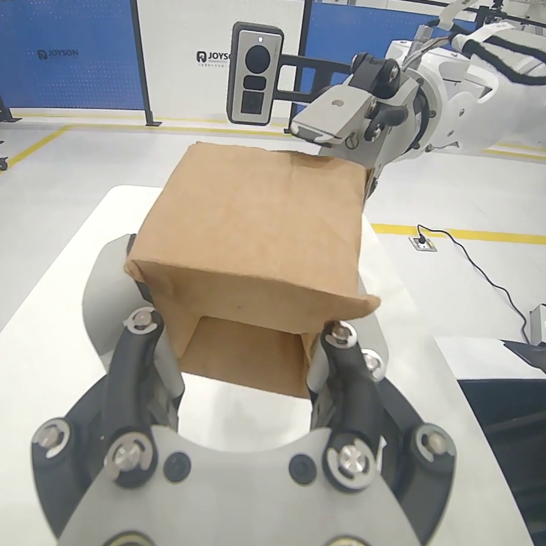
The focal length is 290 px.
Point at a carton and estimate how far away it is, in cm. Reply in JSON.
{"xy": [251, 228], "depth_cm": 9.9}
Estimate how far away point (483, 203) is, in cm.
203.4
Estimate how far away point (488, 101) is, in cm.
24.9
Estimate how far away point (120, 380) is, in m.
0.074
